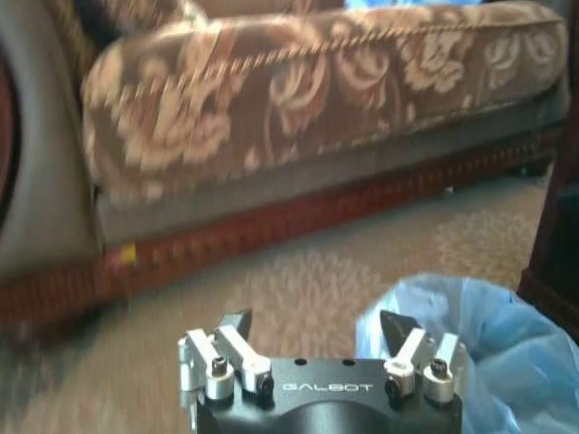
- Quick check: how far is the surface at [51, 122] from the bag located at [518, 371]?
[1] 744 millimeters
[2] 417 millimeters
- [1]
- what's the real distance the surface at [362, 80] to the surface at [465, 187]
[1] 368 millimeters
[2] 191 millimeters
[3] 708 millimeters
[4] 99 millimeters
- [3]
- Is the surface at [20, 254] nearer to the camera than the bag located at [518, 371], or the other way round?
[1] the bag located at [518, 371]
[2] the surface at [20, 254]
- [1]
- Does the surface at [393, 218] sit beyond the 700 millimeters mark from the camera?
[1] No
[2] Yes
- [2]
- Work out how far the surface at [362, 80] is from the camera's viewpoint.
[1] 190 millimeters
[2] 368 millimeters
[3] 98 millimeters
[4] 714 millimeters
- [4]
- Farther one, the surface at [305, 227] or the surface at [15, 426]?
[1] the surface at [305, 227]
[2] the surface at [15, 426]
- [1]
